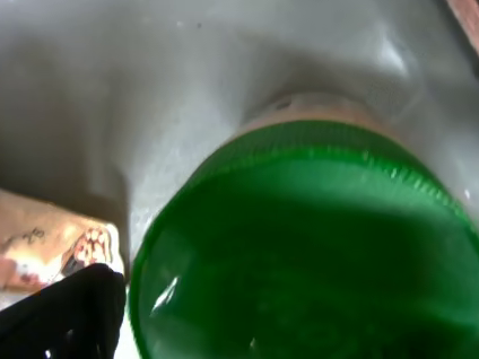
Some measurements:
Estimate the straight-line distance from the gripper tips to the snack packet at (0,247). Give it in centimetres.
9.5 centimetres.
